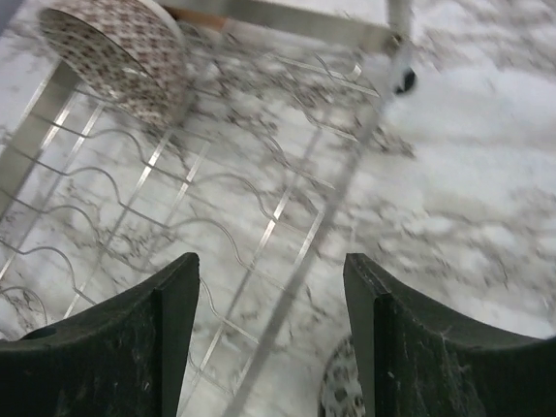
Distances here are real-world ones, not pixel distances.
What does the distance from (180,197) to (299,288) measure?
141 mm

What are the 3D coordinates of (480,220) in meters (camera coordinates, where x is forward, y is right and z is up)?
(0.274, 0.149, -0.009)

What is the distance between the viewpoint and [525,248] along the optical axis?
0.260m

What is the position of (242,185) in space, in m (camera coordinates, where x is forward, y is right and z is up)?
(0.340, -0.031, 0.020)

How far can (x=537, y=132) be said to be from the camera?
27.9 centimetres

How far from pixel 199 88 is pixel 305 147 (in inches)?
5.27

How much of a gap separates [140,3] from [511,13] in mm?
297

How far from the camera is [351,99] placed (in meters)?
0.333

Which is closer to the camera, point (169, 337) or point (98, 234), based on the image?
point (169, 337)

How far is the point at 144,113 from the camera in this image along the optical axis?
34.7 cm

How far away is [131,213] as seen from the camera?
1.203 feet

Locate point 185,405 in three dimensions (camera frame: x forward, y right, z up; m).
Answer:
(0.299, -0.073, -0.156)

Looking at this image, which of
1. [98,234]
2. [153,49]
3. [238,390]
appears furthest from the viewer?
[98,234]

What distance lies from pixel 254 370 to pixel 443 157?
22.1 cm

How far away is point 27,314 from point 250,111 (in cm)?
28.8

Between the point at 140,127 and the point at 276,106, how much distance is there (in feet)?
0.475

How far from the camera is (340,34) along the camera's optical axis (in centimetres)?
28.3

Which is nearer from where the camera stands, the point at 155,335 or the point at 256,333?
the point at 155,335

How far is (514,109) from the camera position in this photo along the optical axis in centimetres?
28.9

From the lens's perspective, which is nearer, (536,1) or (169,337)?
(169,337)

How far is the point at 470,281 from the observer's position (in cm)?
26.5

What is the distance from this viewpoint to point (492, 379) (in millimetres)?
50

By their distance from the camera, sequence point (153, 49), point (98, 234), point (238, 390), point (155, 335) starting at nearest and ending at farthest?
1. point (155, 335)
2. point (153, 49)
3. point (238, 390)
4. point (98, 234)
